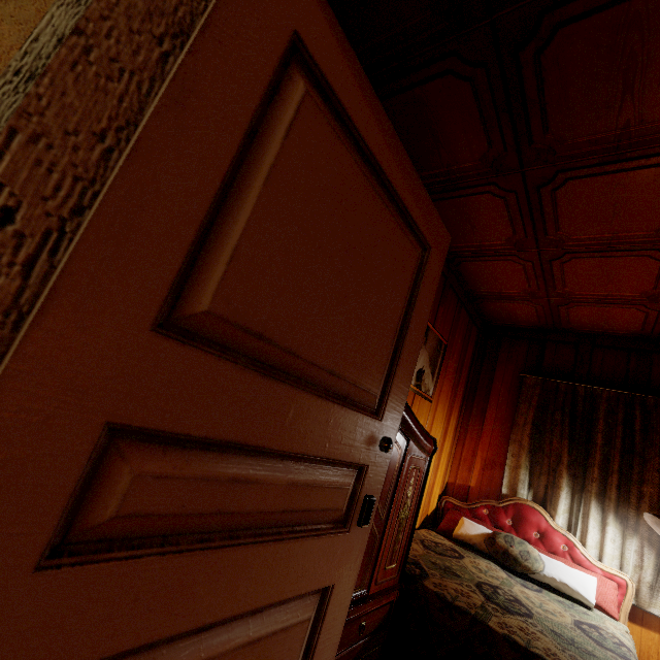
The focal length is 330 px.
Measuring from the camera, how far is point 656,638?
256 centimetres

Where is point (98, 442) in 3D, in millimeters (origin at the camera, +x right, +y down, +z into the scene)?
(-358, 174, 510)

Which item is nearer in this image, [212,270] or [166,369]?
[166,369]

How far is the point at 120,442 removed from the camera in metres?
0.54

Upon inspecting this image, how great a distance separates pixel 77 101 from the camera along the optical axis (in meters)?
0.47

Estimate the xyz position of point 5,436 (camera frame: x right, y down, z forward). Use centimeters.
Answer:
(-42, 14, 42)

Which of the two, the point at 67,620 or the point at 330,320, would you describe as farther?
the point at 330,320

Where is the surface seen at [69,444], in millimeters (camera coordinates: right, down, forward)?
(-375, 166, 475)

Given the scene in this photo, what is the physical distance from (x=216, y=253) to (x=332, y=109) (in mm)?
513

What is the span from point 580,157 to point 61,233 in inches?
89.6

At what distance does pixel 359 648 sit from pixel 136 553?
1.54 m

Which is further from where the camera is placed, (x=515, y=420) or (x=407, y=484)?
(x=515, y=420)

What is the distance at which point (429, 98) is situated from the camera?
5.64 feet

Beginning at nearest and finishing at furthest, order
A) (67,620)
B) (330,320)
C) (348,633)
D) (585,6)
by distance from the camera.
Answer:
1. (67,620)
2. (330,320)
3. (585,6)
4. (348,633)

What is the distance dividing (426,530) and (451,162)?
319 cm

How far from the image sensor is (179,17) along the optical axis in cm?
56

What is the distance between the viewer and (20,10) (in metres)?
0.87

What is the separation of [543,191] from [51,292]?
2.45 m

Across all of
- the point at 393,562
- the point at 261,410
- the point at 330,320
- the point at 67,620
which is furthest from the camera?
the point at 393,562

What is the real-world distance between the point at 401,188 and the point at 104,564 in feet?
3.85

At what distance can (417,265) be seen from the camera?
1.24m

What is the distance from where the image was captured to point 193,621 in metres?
0.66

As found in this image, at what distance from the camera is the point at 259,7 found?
0.63m
